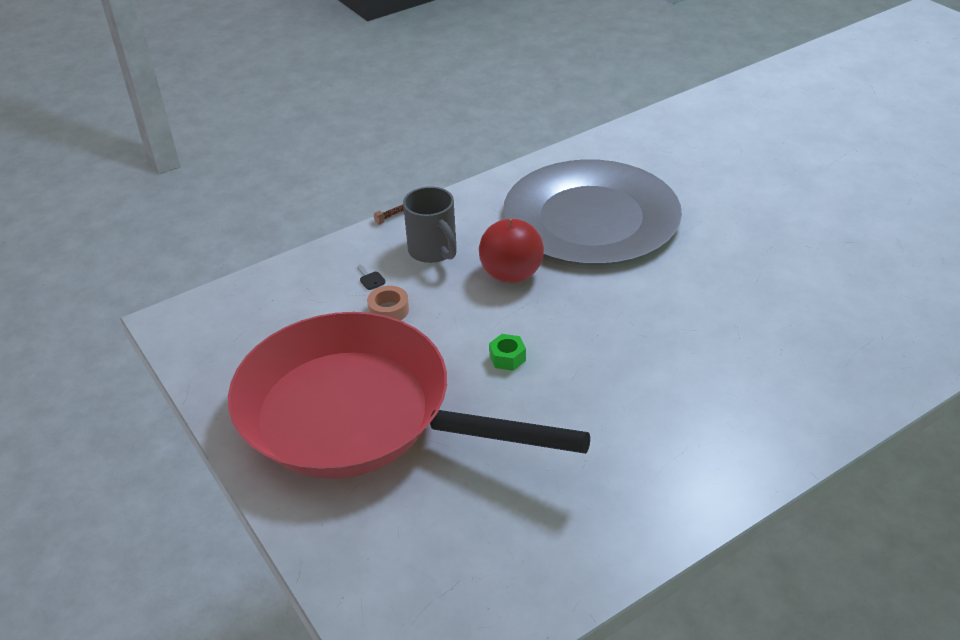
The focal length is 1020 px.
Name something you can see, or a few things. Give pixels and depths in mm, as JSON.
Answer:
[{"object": "nut", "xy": [507, 358], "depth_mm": 1180}]

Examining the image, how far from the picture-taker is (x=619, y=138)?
156.1 cm

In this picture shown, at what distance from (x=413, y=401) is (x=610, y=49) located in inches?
93.65

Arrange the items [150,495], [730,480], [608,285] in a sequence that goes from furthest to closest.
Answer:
[150,495]
[608,285]
[730,480]

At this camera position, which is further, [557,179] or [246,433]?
[557,179]

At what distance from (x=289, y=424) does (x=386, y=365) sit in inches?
5.35

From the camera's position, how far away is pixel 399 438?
1.113 metres

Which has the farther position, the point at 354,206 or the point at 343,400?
the point at 354,206

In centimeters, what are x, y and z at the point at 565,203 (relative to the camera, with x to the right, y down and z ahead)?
(12.0, -16.3, 143.1)

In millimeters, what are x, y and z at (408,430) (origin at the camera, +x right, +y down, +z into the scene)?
(-78, 121, 1121)

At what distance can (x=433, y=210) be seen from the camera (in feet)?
4.488

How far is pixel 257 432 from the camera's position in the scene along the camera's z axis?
1.118 metres

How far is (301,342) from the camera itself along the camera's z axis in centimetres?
120.2

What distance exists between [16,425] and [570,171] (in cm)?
134.1

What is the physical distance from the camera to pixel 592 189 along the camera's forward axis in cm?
145.5

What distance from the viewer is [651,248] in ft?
4.368

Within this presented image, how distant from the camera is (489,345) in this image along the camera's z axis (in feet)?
3.930

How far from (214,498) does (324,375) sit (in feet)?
2.899
